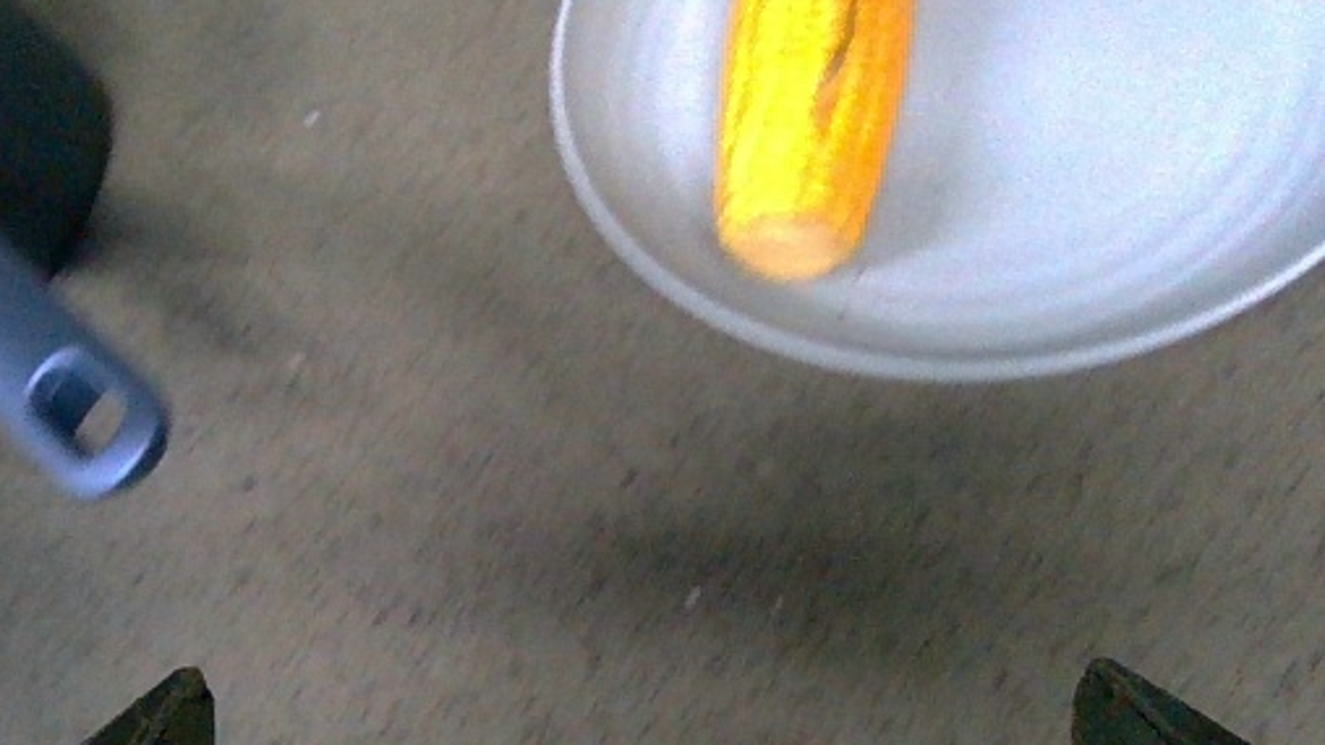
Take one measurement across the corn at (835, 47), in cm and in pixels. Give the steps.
Actual size ≈ 4.4 cm
Edge pixels: (731, 34), (905, 56)
Apparent size = √((905 − 731)² + (56 − 34)²) = 175 px
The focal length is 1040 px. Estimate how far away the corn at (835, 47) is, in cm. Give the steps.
Depth = focal length × actual size ÷ apparent size = 1040 × 4.4 ÷ 175 = 26.1 cm
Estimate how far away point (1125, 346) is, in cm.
23.2
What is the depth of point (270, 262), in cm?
34.9
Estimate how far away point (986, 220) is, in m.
0.274
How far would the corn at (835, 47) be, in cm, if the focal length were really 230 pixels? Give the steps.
Depth = focal length × actual size ÷ apparent size = 230 × 4.4 ÷ 175 = 5.8 cm
